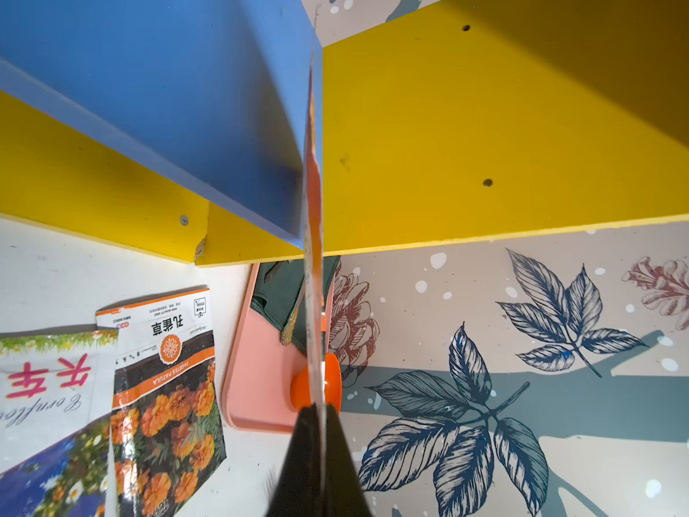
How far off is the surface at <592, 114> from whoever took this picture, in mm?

200

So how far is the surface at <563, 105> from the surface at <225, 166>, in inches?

8.8

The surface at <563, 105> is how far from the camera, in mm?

207

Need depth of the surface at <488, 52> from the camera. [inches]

9.2

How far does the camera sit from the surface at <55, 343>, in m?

0.170

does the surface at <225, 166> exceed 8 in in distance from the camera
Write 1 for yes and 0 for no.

0

